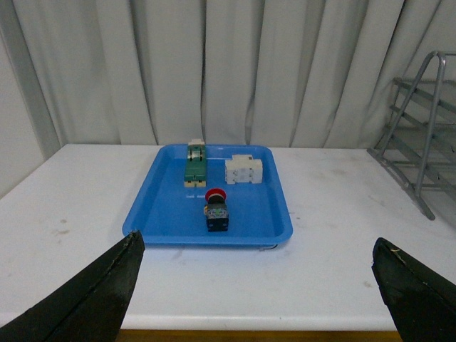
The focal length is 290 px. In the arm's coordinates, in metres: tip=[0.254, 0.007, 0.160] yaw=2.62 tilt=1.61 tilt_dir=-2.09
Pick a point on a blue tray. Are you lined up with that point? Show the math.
Blue tray: pixel (157, 214)
Spot straight below the gripper: below the picture
Error right in the picture ≈ -0.130 m
Error up in the picture ≈ 0.341 m
Picture right, in the arm's axes = (cos(yaw), sin(yaw)) = (cos(2.62), sin(2.62)) = (-0.867, 0.498)
Picture up, in the arm's axes = (-sin(yaw), cos(yaw)) = (-0.498, -0.867)
Move = error right × picture right + error up × picture up = -0.130 × (-0.867, 0.498) + 0.341 × (-0.498, -0.867) = (-0.057, -0.360) m
Target = tip + move = (0.254, 0.007) + (-0.057, -0.360) = (0.197, -0.353) m
Distance to move = √((-0.057)² + (-0.360)²) = 0.364 m
Lined up (within 0.02 m)? 0.364 ≥ 0.02, so no
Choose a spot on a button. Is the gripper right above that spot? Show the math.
Button: pixel (217, 211)
Spot straight below the gripper: below the picture
Error right in the picture ≈ -0.020 m
Error up in the picture ≈ 0.315 m
Picture right, in the arm's axes = (cos(yaw), sin(yaw)) = (cos(2.62), sin(2.62)) = (-0.867, 0.498)
Picture up, in the arm's axes = (-sin(yaw), cos(yaw)) = (-0.498, -0.867)
Move = error right × picture right + error up × picture up = -0.020 × (-0.867, 0.498) + 0.315 × (-0.498, -0.867) = (-0.140, -0.283) m
Target = tip + move = (0.254, 0.007) + (-0.140, -0.283) = (0.114, -0.276) m
Distance to move = √((-0.140)² + (-0.283)²) = 0.316 m
Lined up (within 0.02 m)? 0.316 ≥ 0.02, so no
